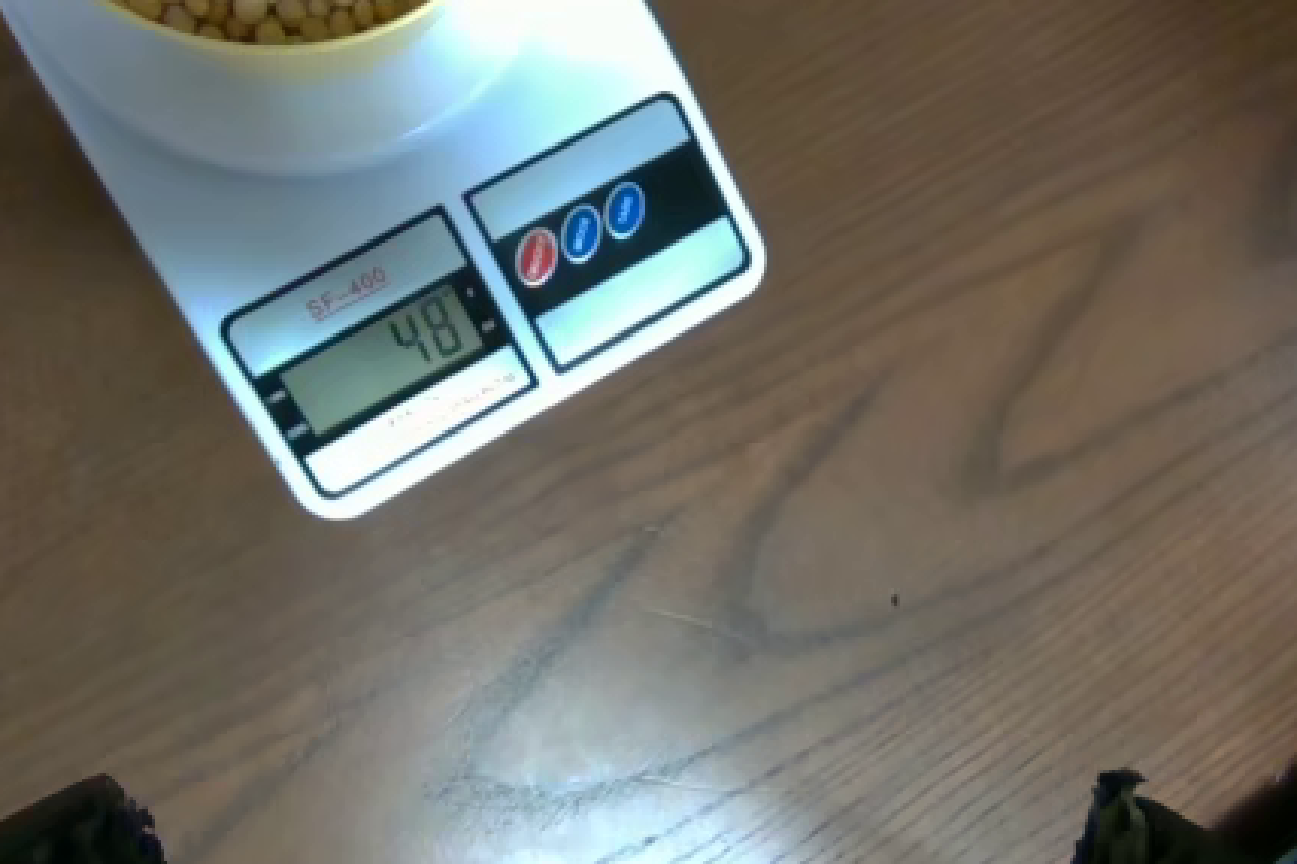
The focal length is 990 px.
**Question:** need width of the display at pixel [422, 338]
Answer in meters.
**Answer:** 0.020m

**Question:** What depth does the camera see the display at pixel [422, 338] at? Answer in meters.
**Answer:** 0.271m

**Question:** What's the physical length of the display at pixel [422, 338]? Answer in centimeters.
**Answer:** 5.2cm

